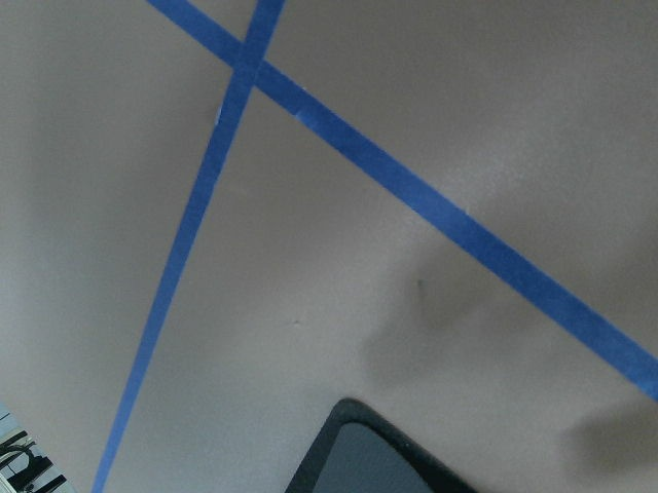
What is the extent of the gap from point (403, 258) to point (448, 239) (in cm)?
1.8

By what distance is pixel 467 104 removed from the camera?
5.38 inches

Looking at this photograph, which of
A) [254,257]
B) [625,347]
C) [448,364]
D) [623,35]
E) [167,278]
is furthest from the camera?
[167,278]

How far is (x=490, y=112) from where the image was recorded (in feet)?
0.44

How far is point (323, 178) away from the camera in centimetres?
17.1

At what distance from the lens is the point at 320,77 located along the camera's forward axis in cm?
15.8

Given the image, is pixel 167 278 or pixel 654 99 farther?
pixel 167 278

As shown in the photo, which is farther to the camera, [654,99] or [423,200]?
[423,200]

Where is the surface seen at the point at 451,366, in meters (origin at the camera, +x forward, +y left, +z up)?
(0.170, -0.044, -0.043)

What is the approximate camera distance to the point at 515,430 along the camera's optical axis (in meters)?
0.17

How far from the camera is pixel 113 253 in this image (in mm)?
258

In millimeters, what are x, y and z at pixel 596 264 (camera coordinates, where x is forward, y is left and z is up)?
(133, -75, -6)

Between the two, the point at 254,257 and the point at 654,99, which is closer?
the point at 654,99

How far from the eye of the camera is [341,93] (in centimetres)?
15.6

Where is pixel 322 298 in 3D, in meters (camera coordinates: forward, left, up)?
(0.190, 0.003, -0.022)

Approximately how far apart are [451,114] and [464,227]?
35 mm

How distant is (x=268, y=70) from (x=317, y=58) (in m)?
0.02

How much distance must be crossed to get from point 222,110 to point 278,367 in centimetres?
11.6

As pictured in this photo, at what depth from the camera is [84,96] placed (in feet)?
0.73

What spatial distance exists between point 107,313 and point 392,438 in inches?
7.28

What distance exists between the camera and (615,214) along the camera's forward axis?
0.13 metres

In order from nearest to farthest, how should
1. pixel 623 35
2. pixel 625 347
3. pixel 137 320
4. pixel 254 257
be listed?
pixel 623 35
pixel 625 347
pixel 254 257
pixel 137 320
